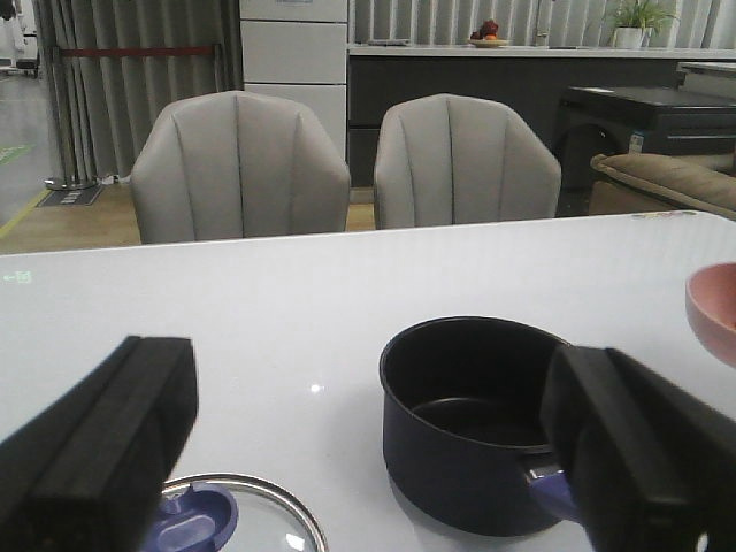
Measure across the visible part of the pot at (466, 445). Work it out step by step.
True span ≈ 17.2 cm
Edge pixels: (465, 529), (474, 317)
Apparent span = sqrt((474 - 465)^2 + (529 - 317)^2) = 212 px
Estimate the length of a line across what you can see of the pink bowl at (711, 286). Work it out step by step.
True span ≈ 7.9 cm
Edge pixels: (710, 266), (710, 352)
Apparent span = 352 - 266 = 86 px
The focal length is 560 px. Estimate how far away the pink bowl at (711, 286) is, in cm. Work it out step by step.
Depth = focal length * true span / apparent span = 560 * 7.9 / 86 = 51.4 cm
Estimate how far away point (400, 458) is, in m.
0.410
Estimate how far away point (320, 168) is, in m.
1.318
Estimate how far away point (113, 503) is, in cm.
7.2
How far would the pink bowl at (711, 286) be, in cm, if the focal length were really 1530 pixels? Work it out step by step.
Depth = focal length * true span / apparent span = 1530 * 7.9 / 86 = 140.5 cm
